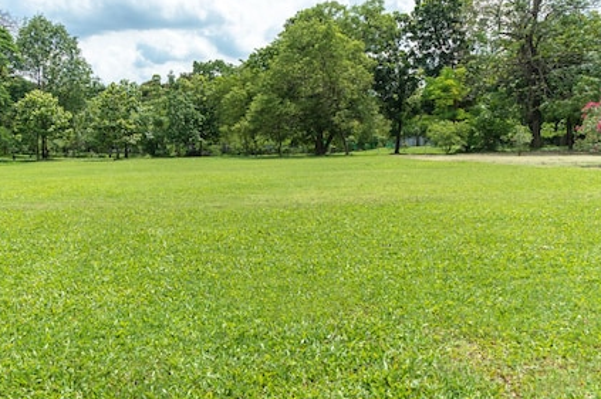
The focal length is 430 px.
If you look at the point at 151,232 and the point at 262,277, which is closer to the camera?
the point at 262,277

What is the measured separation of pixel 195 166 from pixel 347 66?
16.7 metres

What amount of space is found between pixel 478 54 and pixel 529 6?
5.58m

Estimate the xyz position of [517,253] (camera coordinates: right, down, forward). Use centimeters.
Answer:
(248, 63, 527)

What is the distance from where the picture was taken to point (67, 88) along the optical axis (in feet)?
149

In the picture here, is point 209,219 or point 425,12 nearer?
point 209,219

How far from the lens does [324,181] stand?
14110mm

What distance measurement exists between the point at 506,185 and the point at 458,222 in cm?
561

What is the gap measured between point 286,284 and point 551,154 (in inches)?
1194

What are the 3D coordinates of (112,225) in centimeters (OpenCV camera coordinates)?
(-315, 43, 686)

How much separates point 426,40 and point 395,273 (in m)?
46.8

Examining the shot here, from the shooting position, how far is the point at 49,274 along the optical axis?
14.0ft

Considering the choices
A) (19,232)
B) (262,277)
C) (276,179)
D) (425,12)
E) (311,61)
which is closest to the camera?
(262,277)

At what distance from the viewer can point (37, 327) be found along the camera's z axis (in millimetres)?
3095

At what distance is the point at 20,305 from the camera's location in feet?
11.4

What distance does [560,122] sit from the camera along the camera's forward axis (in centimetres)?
4127

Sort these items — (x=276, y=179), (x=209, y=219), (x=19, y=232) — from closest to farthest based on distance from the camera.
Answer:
(x=19, y=232) → (x=209, y=219) → (x=276, y=179)

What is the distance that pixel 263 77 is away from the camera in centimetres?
3726

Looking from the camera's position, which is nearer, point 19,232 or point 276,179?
point 19,232

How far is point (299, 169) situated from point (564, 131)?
1279 inches

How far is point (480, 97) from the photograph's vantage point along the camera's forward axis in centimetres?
3999

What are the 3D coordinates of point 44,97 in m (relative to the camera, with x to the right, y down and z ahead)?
(-21.73, -8.69, 34.40)

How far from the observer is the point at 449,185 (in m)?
12.3
